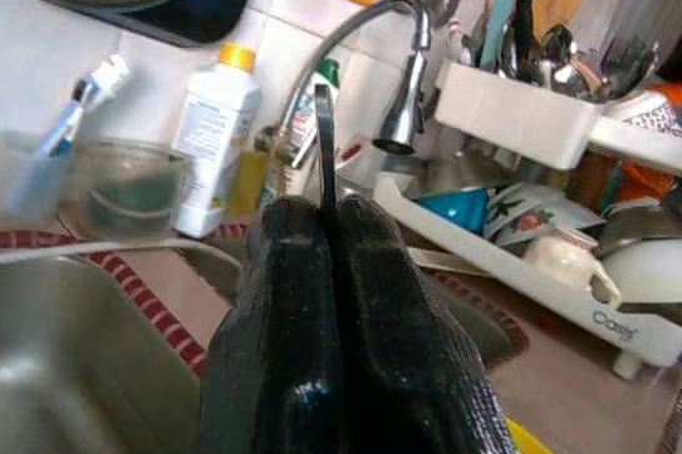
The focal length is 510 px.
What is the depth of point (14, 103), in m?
0.498
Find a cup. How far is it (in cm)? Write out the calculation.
Pixel: (19, 188)
Endpoints: (0, 222), (24, 134)
Size in the image = sqrt((24 - 0)^2 + (222 - 134)^2) = 91 px
True size ≈ 8.9 cm
Depth = focal length * true size / size in the image = 510 * 8.9 / 91 = 49.9 cm
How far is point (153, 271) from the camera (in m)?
0.505
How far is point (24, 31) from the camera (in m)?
0.477
